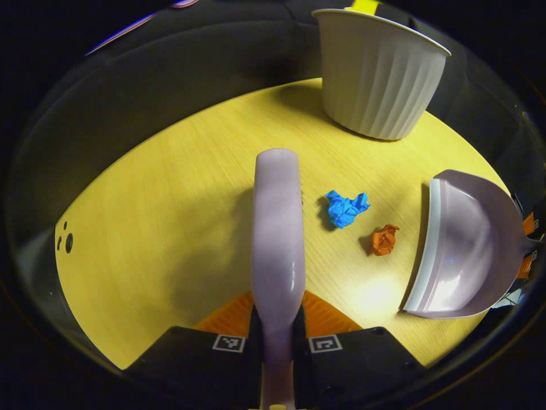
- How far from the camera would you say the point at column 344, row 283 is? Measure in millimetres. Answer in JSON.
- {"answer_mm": 154}
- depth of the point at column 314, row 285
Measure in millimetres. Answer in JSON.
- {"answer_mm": 156}
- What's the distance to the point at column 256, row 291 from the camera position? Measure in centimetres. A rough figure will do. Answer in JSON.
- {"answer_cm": 11}
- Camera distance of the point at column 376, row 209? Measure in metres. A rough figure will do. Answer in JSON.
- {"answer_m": 0.19}
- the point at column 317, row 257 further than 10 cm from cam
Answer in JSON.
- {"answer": true}
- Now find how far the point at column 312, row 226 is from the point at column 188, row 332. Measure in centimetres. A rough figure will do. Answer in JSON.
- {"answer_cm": 16}
